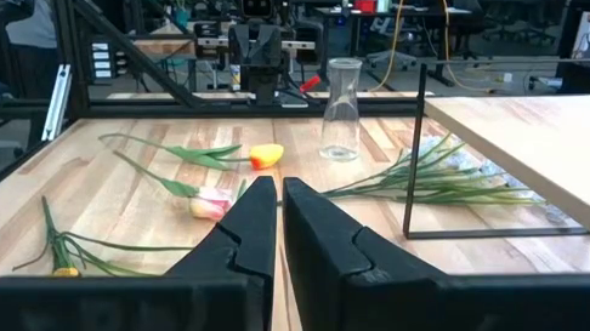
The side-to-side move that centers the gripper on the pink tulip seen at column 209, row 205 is 0.057 meters left.
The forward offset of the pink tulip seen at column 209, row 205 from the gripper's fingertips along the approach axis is 0.295 meters.
